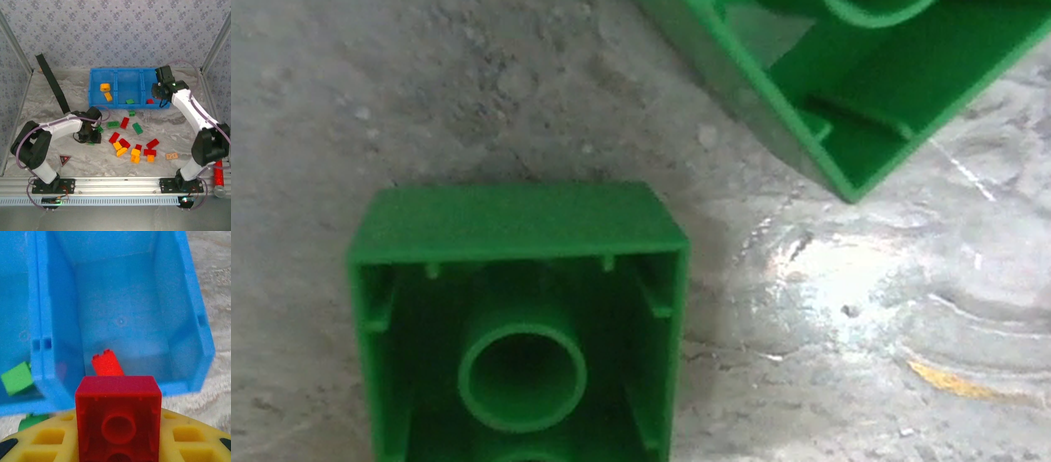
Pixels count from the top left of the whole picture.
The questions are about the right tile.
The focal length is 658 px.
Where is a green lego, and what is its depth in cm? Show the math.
Position in the image: (519, 400)
Edges: (371, 425), (671, 425)
Size in the image = 671 - 371 = 300 px
Physical size ≈ 3.1 cm
Depth = focal length × physical size / size in the image = 658 × 3.1 / 300 = 6.8 cm
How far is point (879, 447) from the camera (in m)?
0.105
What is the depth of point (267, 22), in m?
0.070
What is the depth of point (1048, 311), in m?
0.098
